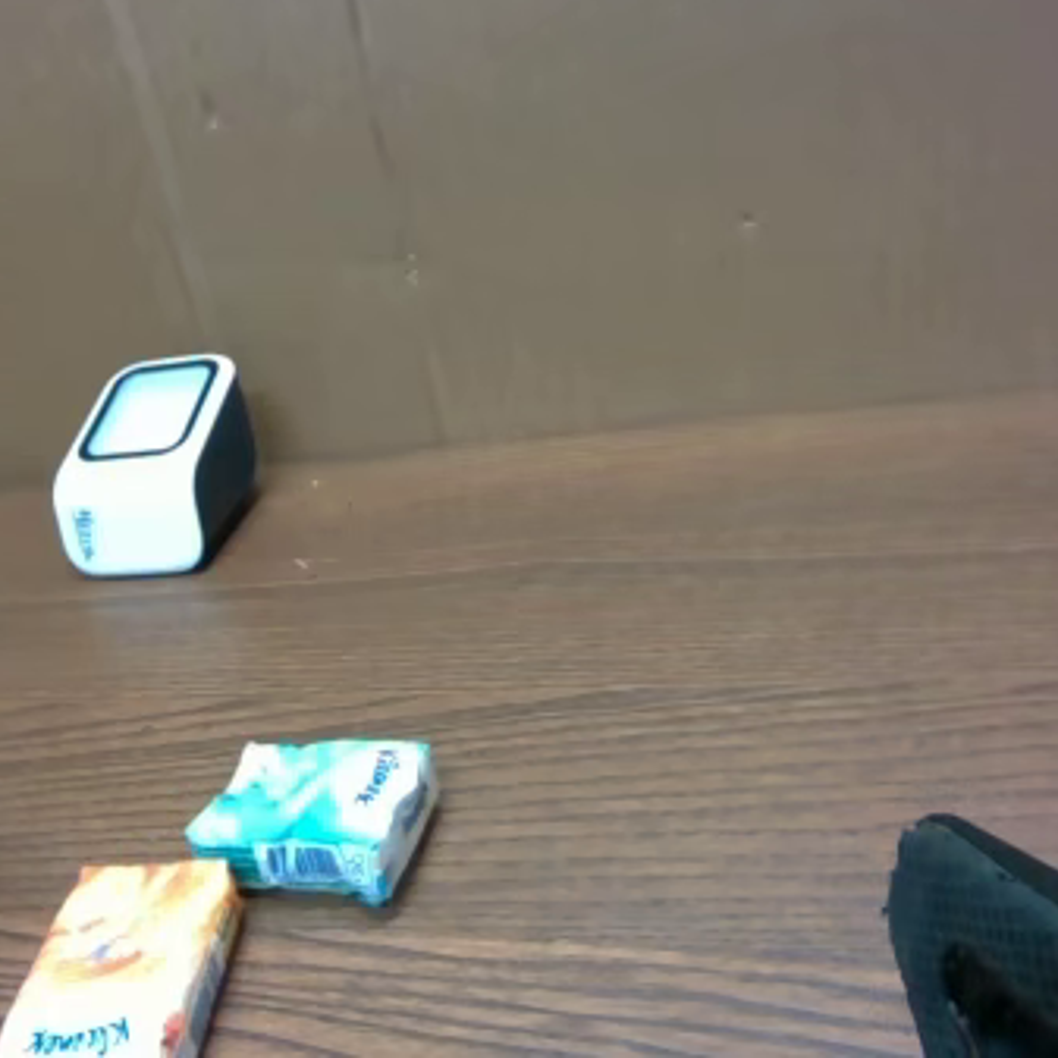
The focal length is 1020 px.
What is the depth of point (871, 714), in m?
0.358
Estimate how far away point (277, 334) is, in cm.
65.0
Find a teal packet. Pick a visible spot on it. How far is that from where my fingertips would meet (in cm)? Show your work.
Where the fingertips would meet: pixel (406, 862), depth ≈ 9.5 cm
Teal packet: pixel (315, 817), depth ≈ 32.5 cm
Forward = object depth - fingertip depth = 32.5 - 9.5 = 23.0 cm
Right of the fingertips ≈ -2.9 cm
Down from the fingertips ≈ 7.0 cm
Straight-line distance = √(forward² + right² + down²) = √(23.0² + (-2.9)² + 7.0²) = 24.2 cm
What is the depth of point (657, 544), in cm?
49.1
